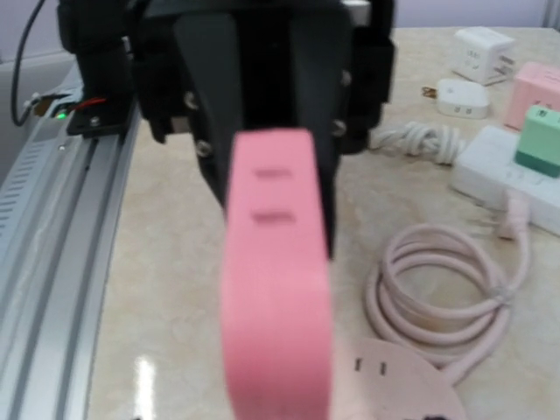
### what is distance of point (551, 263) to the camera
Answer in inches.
11.6 in

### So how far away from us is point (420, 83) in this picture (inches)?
20.6 in

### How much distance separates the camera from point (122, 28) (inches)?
17.8 in

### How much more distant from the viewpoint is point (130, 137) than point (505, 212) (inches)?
5.7 in

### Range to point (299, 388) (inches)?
2.5 in

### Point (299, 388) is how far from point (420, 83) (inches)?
20.7 in

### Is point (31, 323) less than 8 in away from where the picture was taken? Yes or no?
no

